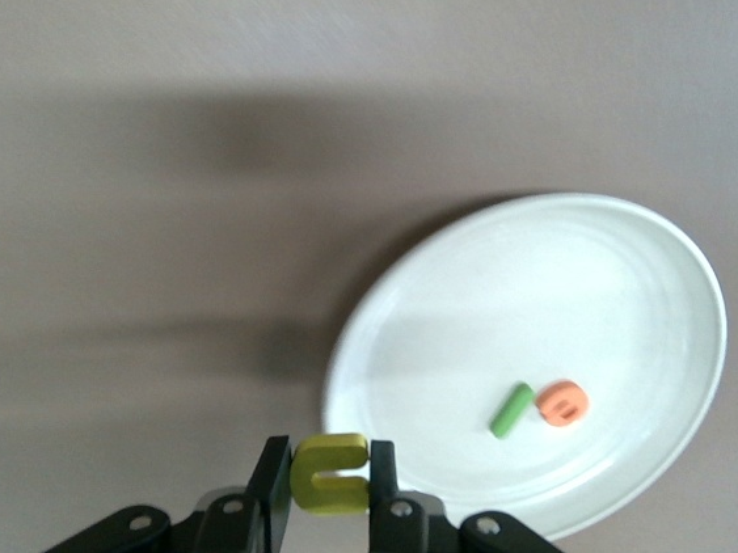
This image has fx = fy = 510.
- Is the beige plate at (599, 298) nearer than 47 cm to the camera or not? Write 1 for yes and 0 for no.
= 1
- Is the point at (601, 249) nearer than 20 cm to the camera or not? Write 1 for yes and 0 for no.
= 0
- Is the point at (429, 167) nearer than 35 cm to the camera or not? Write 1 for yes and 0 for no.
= 1
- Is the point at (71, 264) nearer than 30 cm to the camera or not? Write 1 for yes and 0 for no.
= 1
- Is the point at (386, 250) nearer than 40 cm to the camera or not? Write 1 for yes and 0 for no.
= 1
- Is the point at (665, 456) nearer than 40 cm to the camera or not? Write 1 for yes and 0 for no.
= 1
